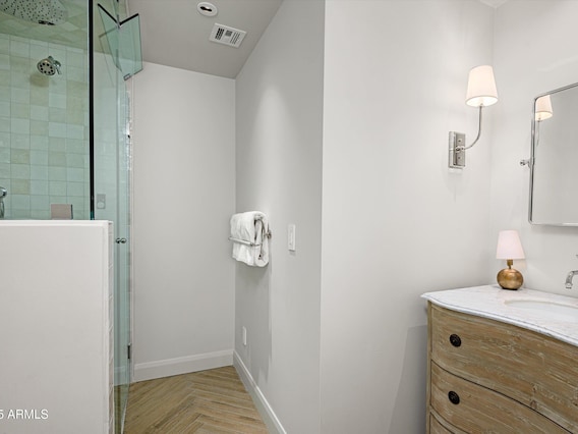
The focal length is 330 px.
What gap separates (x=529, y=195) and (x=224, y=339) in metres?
2.48

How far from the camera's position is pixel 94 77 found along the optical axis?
4.03 feet

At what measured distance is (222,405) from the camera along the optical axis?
2.25m

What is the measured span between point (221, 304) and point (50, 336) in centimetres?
189

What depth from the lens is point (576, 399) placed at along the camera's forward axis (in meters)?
0.92

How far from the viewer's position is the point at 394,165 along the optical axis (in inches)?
60.1

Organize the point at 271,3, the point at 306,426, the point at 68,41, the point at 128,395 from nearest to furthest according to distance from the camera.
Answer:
the point at 68,41 → the point at 306,426 → the point at 271,3 → the point at 128,395

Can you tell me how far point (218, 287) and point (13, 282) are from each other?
1908 mm

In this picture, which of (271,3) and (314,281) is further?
(271,3)

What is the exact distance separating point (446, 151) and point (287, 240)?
37.3 inches

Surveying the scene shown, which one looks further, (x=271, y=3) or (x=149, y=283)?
(x=149, y=283)

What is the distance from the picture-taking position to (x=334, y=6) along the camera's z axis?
4.51 ft

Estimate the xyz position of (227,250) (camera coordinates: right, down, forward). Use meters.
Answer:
(-0.53, 0.29, 2.87)

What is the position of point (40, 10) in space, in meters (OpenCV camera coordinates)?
(-0.91, -0.76, 1.24)

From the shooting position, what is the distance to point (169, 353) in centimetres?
270

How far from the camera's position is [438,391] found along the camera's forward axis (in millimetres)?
1393

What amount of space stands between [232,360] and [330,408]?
5.53 feet

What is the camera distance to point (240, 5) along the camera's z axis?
1.86 meters

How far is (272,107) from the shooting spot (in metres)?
1.98

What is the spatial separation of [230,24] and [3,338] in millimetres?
1941

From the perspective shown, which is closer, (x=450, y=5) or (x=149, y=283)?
(x=450, y=5)

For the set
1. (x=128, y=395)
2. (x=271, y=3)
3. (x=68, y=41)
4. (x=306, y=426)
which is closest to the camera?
(x=68, y=41)

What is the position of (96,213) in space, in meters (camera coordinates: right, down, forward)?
(-0.70, -0.01, 1.23)
